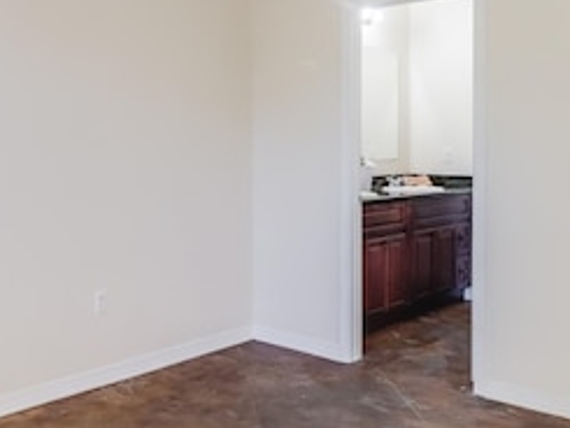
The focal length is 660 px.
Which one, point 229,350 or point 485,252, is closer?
point 485,252

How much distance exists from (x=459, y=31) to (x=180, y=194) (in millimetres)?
3420

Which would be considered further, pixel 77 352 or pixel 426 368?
pixel 426 368

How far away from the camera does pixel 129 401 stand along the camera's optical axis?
336 cm

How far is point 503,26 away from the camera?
343cm

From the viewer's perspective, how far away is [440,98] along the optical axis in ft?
20.4

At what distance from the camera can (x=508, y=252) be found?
11.6 feet

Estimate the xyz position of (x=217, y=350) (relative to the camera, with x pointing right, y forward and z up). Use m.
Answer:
(-0.45, 4.24, -0.85)

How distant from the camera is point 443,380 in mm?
3845

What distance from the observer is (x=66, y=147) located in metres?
3.27

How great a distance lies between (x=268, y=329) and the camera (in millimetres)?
4480

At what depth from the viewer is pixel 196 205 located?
4.06 metres

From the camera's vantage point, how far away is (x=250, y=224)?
4472 millimetres

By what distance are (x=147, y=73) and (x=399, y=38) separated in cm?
323

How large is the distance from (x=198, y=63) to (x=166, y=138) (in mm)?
545

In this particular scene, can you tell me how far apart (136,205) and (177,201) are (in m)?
0.33

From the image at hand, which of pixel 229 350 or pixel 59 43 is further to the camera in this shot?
pixel 229 350

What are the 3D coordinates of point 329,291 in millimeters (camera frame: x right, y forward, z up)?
(242, 4171, -464)

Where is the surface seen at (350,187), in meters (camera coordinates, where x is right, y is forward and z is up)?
(0.37, 4.09, 0.17)

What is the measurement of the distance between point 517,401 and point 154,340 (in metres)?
1.93

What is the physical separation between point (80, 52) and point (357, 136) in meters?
1.74
